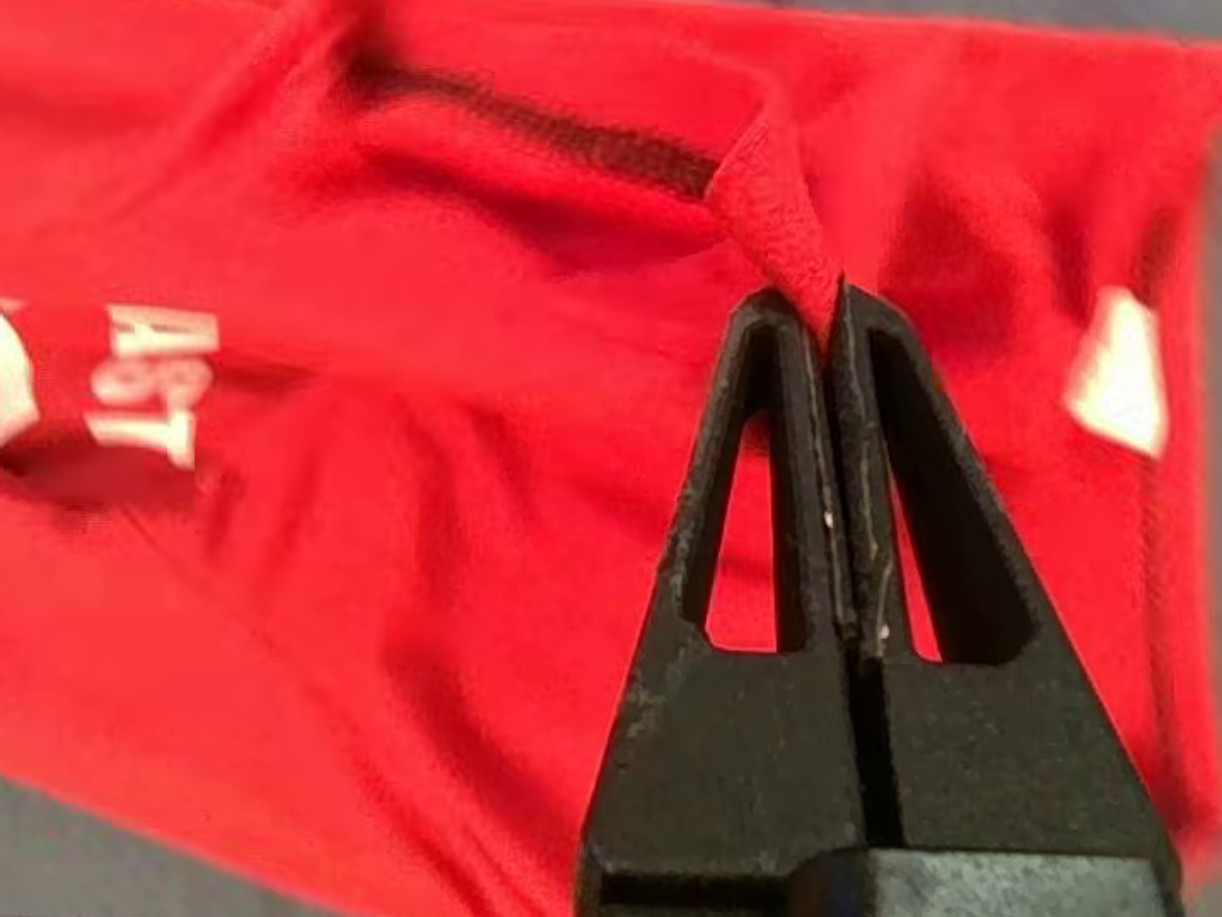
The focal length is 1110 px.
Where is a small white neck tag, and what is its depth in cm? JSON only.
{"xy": [1120, 376], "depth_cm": 22.5}
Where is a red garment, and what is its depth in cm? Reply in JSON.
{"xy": [338, 542], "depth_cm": 23.7}
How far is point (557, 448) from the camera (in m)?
0.23
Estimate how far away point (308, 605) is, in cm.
23.5
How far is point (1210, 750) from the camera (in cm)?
21.6
